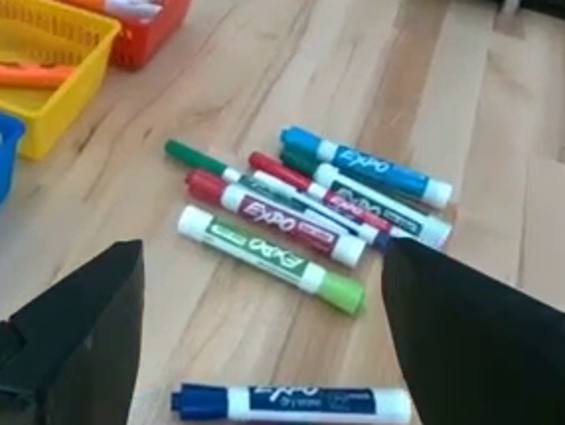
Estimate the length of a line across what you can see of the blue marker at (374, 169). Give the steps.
Actual size ≈ 12.1 cm
Endpoints: (281, 135), (449, 198)
Size in the image = √((449 − 281)² + (198 − 135)²) = 179 px
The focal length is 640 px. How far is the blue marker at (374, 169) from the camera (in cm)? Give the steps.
Distance from the camera = focal length × actual size / size in the image = 640 × 12.1 / 179 = 43.3 cm
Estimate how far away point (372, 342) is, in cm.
36.3
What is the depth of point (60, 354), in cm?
6.6
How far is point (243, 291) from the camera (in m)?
0.38
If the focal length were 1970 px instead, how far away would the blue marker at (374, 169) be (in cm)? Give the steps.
Distance from the camera = focal length × actual size / size in the image = 1970 × 12.1 / 179 = 133.2 cm
